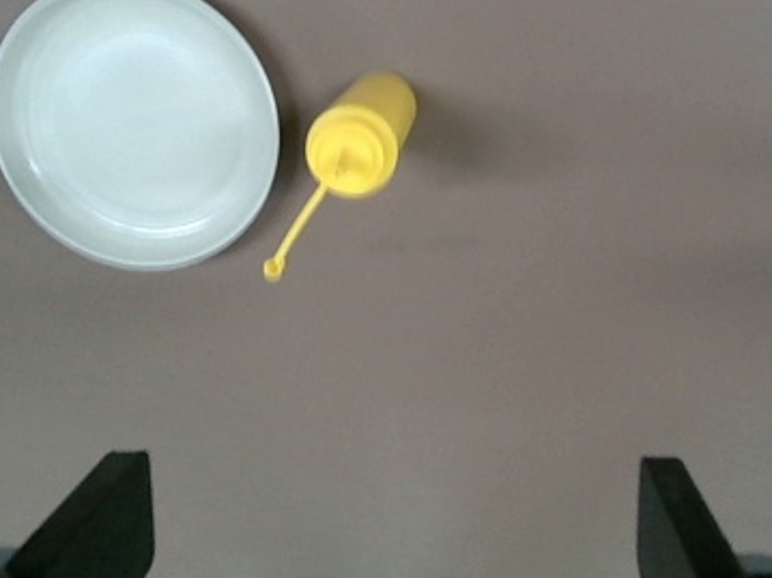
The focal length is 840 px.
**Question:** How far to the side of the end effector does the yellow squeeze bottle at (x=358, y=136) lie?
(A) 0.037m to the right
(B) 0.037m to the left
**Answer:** B

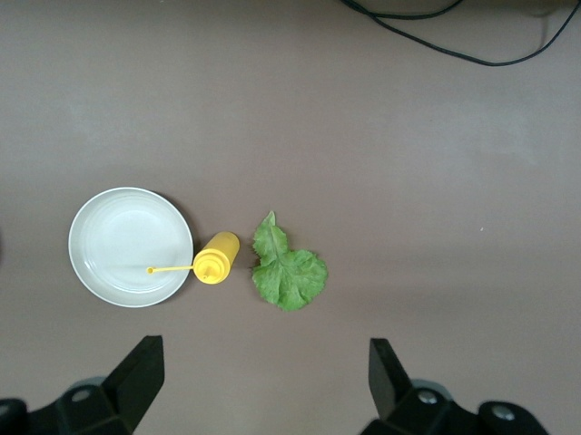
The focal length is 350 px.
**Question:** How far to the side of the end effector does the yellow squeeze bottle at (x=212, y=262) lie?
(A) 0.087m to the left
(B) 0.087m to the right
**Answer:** A

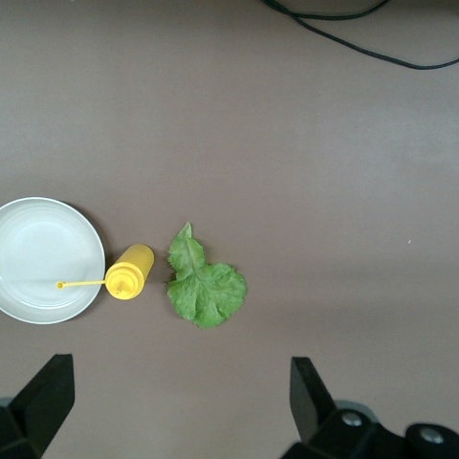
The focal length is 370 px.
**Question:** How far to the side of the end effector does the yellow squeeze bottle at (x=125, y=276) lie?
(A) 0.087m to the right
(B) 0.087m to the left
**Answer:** B

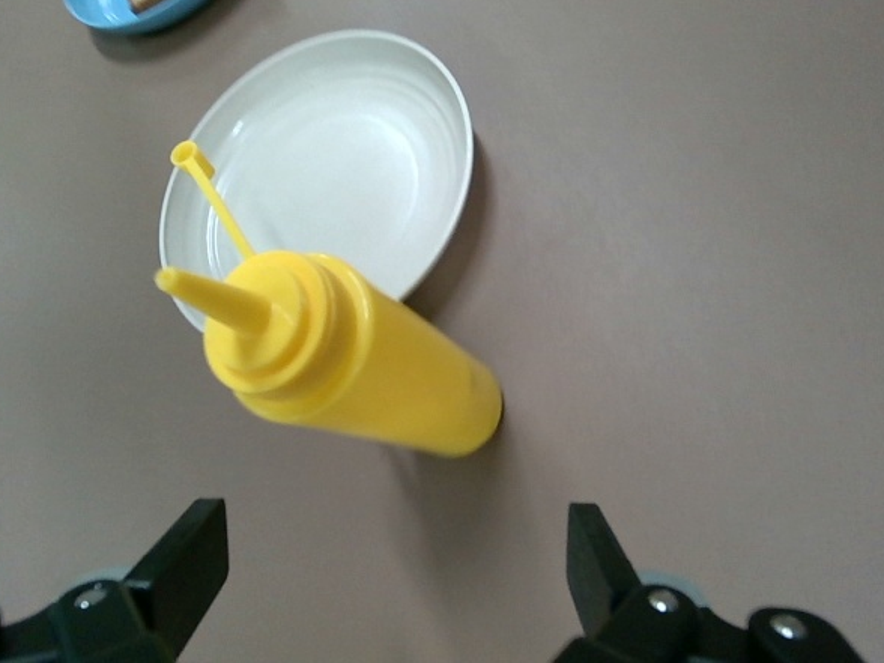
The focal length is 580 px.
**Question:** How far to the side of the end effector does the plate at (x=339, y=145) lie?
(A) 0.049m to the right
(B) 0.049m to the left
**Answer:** B

